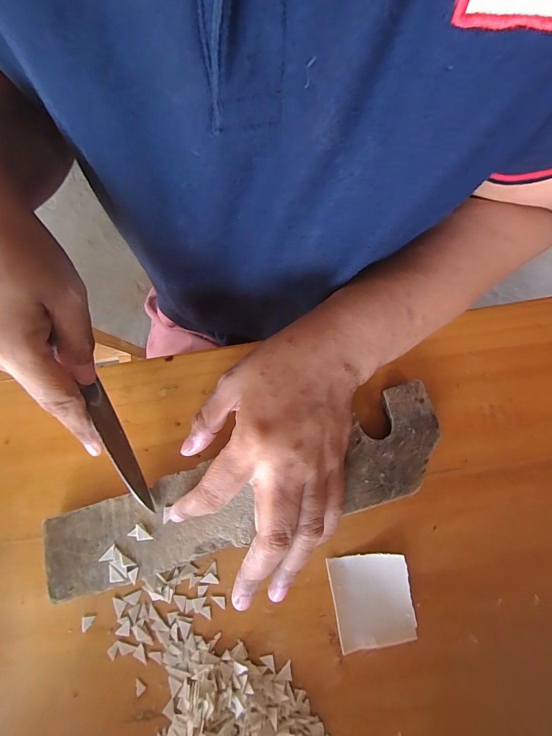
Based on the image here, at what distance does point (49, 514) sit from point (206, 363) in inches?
5.78

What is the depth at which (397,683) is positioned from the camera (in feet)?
0.657

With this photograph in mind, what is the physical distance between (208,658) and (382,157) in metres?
0.297

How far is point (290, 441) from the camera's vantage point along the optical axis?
176 millimetres

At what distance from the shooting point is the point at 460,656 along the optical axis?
0.200m

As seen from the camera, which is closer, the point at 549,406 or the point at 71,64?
the point at 71,64

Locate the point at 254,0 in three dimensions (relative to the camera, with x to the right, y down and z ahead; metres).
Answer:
(-0.008, -0.134, 0.120)

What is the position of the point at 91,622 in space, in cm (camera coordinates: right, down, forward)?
(-11.6, 16.1, 20.8)

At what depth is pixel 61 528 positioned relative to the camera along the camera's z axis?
20.9cm

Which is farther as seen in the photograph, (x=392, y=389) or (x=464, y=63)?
(x=392, y=389)

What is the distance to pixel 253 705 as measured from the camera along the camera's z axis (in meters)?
0.190

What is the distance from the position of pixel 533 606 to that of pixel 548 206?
0.262 m

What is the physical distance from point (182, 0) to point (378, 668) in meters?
0.341

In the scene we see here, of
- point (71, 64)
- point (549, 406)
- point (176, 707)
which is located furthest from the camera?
point (549, 406)

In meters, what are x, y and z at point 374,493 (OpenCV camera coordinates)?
(0.063, 0.080, 0.210)

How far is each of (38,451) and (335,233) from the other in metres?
0.252

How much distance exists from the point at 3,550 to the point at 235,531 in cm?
15.7

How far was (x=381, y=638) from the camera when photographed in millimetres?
203

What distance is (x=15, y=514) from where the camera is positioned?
22.3 cm

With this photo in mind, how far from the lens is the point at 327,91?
0.443 feet

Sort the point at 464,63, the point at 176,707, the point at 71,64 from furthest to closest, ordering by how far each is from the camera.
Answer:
1. the point at 176,707
2. the point at 71,64
3. the point at 464,63

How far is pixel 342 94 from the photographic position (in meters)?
0.133

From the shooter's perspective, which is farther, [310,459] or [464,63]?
[310,459]
